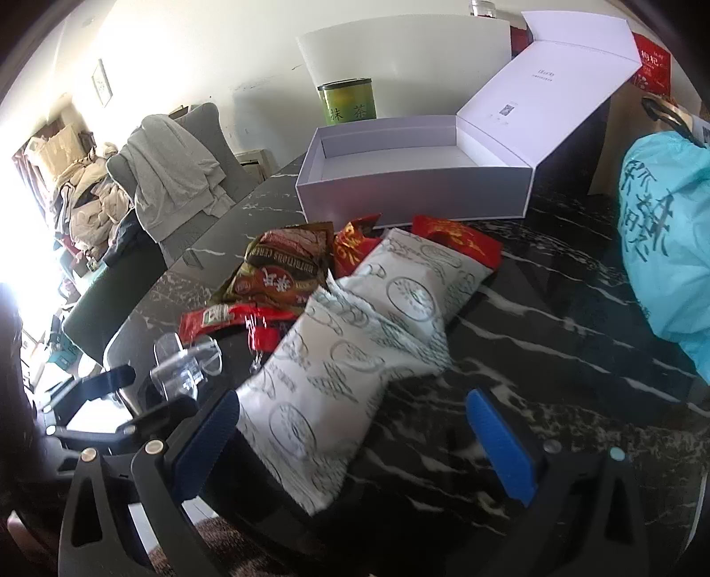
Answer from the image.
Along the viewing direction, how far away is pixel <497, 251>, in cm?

19.7

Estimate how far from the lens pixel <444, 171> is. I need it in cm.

20.0

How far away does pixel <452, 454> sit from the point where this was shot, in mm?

123

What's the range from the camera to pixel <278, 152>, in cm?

83.7

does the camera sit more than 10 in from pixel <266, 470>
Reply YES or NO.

NO

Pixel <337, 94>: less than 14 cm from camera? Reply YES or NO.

NO

